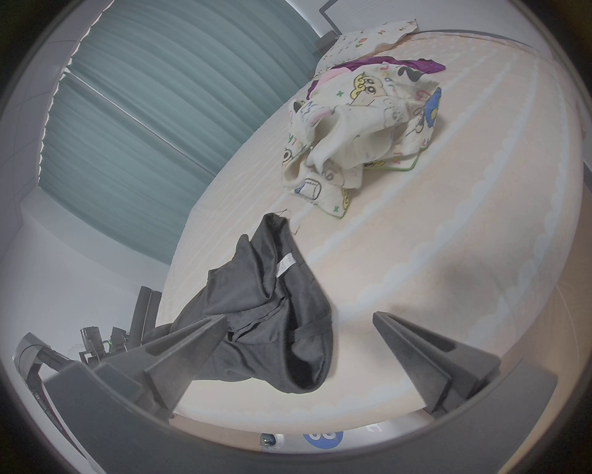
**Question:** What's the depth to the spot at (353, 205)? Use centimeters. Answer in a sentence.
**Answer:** The spot at (353, 205) has a depth from the camera of 18.5 cm.

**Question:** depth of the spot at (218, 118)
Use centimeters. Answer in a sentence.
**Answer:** The z-distance from the camera to the spot at (218, 118) is 115.4 cm.

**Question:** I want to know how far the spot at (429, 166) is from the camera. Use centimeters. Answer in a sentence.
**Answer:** The distance from the camera to the spot at (429, 166) is 13.5 cm.

